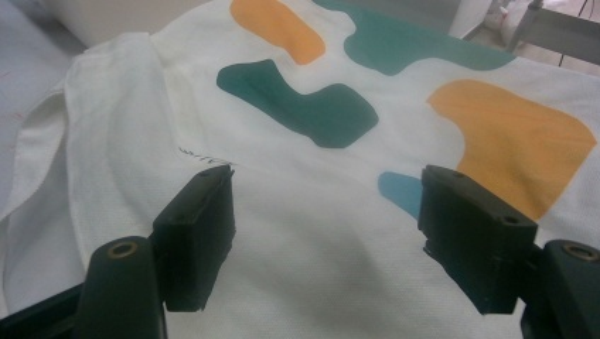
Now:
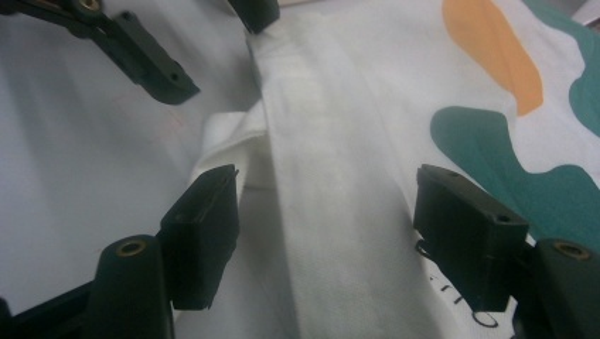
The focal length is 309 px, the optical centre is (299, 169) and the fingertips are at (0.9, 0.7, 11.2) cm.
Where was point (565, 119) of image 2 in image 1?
[340, 60]
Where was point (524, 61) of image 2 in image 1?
[306, 32]
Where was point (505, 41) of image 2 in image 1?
[288, 21]
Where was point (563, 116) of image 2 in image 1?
[339, 58]
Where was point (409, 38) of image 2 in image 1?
[210, 32]
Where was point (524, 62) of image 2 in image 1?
[306, 32]
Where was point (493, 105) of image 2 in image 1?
[266, 56]
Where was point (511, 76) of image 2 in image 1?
[293, 42]
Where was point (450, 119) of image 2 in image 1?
[232, 71]
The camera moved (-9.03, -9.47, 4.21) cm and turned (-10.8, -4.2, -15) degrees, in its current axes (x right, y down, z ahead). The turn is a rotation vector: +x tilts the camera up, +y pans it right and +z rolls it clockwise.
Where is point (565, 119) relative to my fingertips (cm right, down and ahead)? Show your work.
Match in image 1: (340, 60)
Lens distortion: small
Without the rotation = (340, 60) rotated by (10.8, 4.2, 15) degrees = (406, 7)
Parallax in x = 406 − 565 = -159 px
Pixels from centre = 406 − 299 = 107 px
Depth = (focal length × move right − pixels from centre × move ahead) / parallax = (309 × (-9.03) − 107 × 4.21) / (-159) = (-2790.27 − 450.47) / (-159) = -3240.74 / (-159) = 20.4 cm
Right of the camera ≈ 17.8 cm
Down from the camera ≈ -3.3 cm
Offset = (right, down, depth) − fingertips = (17.8, -3.3, 20.4) − (0.9, 0.7, 11.2) = (16.9, -4.0, 9.2) cm
If I closed now, would that point be between the fingertips? no
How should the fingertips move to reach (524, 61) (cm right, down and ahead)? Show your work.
Match in image 1: (306, 32)
Lens distortion: small
Without the rotation = (306, 32) rotated by (10.8, 4.2, 15) degrees = (378, -35)
Parallax in x = 378 − 524 = -146 px
Pixels from centre = 378 − 299 = 79 px
Depth = (focal length × move right − pixels from centre × move ahead) / parallax = (309 × (-9.03) − 79 × 4.21) / (-146) = (-2790.27 − 332.59) / (-146) = -3122.86 / (-146) = 21.4 cm
Right of the camera ≈ 15.8 cm
Down from the camera ≈ -7.6 cm
Offset = (right, down, depth) − fingertips = (15.8, -7.6, 21.4) − (0.9, 0.7, 11.2) = (14.9, -8.3, 10.2) cm
If I closed now, would that point be between the fingertips? no
